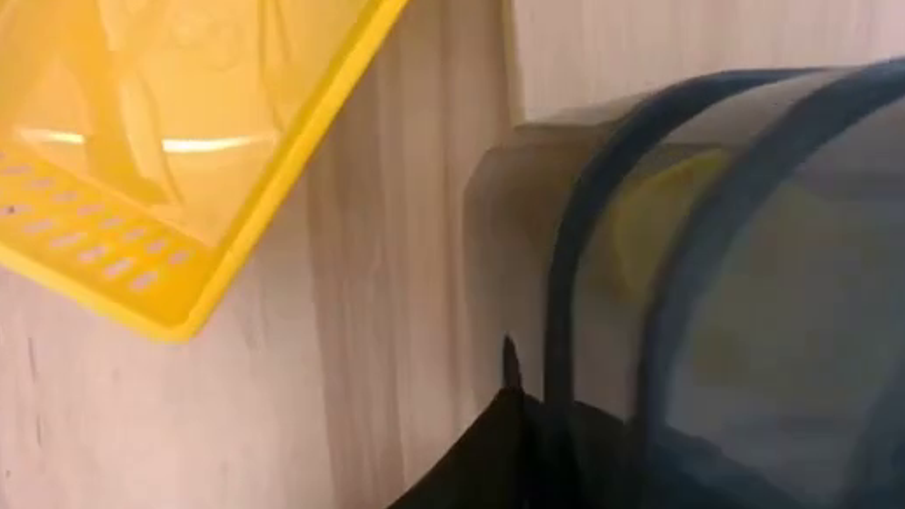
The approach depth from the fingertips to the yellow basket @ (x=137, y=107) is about 10 centimeters.
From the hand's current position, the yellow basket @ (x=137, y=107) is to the left.
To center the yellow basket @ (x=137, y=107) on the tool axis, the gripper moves 13 centimeters left and 5 centimeters up.
